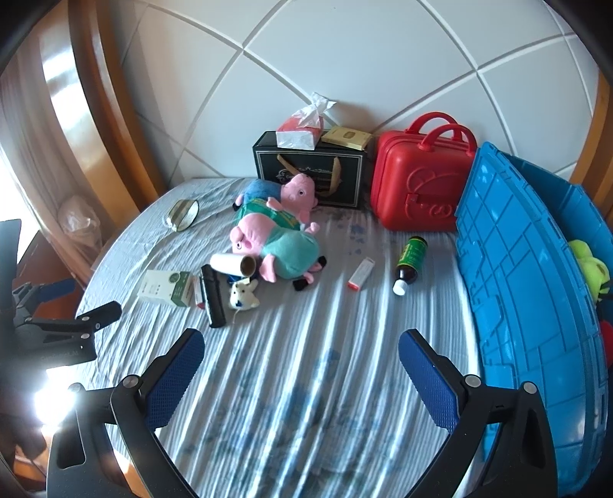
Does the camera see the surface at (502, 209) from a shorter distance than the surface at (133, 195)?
Yes.
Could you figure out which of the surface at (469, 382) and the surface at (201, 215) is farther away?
The surface at (201, 215).
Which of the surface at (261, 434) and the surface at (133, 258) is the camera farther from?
The surface at (133, 258).
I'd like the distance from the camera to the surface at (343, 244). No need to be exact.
55cm.
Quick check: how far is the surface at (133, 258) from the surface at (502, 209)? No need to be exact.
88cm.
